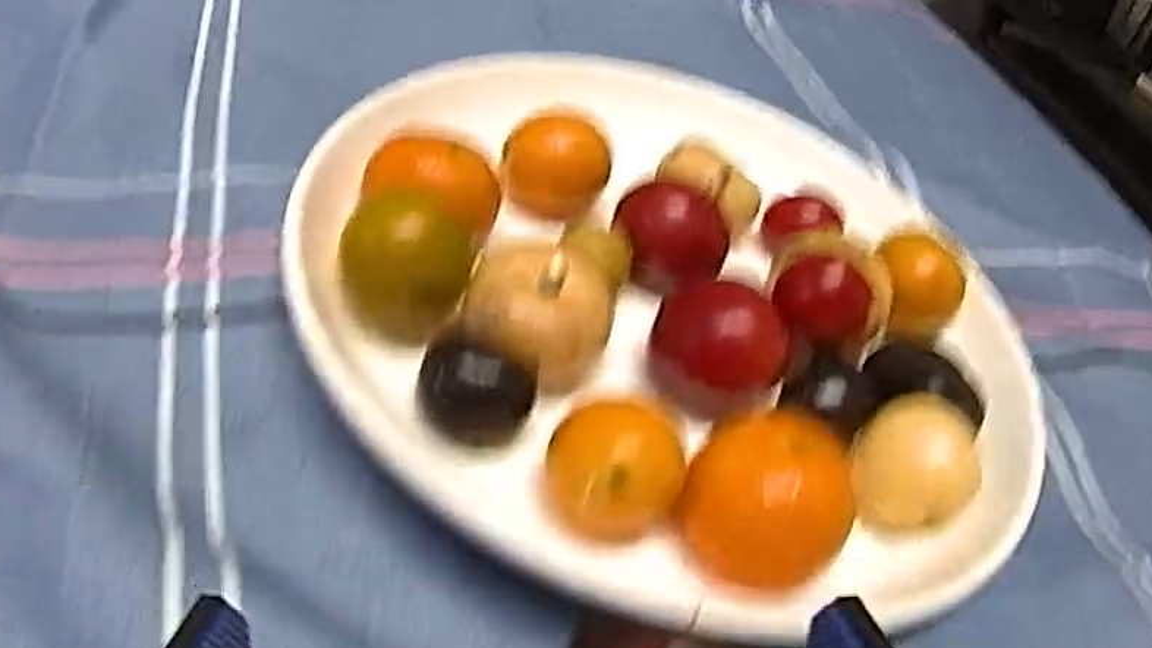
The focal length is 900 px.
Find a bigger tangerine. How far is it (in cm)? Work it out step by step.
Location: (447, 167)
Edge pixels: (372, 153), (500, 202)
Apparent size = sqrt((500 - 372)^2 + (202 - 153)^2) = 137 px
Actual size: about 4.4 cm
Distance from the camera = focal length * actual size / apparent size = 900 * 4.4 / 137 = 28.9 cm
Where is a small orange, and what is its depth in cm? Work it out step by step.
Location: (764, 505)
Edge pixels: (765, 411), (765, 590)
Apparent size = 590 - 411 = 179 px
Actual size: about 4.5 cm
Distance from the camera = focal length * actual size / apparent size = 900 * 4.5 / 179 = 22.6 cm
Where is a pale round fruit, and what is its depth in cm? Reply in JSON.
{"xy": [919, 452], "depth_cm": 23.8}
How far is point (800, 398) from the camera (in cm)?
26.4
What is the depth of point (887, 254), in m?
0.310
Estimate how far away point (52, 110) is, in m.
0.312
